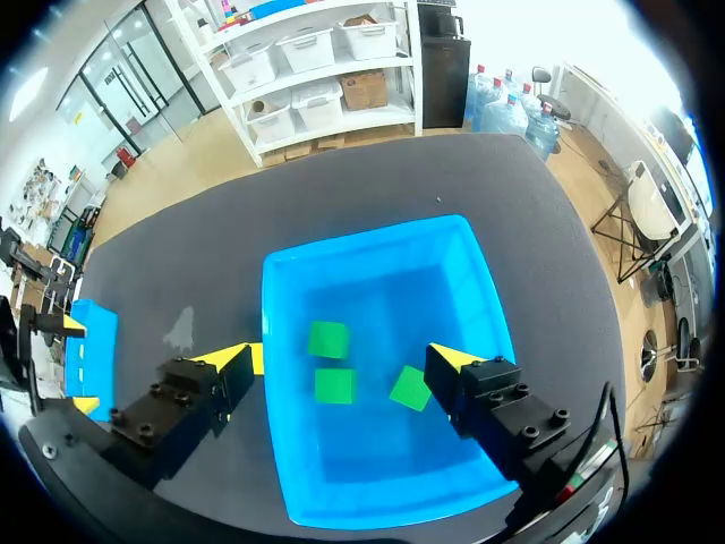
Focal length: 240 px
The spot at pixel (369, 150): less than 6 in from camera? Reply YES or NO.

NO

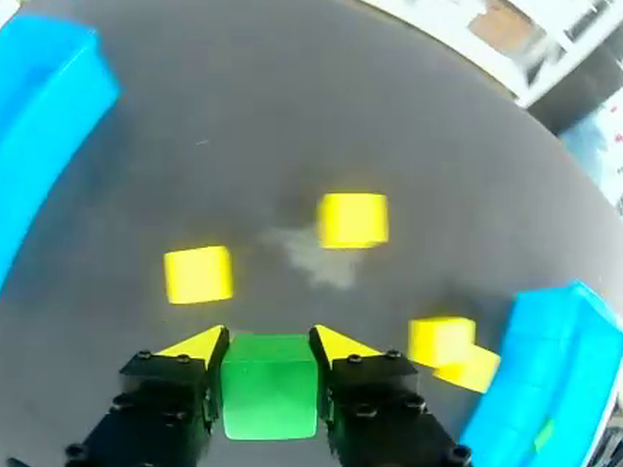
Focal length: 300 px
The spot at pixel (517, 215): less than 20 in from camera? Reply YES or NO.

YES

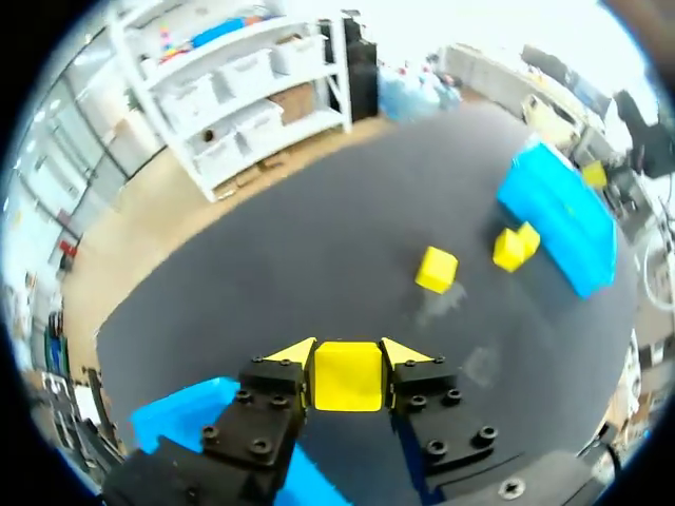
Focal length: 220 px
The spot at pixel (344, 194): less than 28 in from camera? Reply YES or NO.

YES

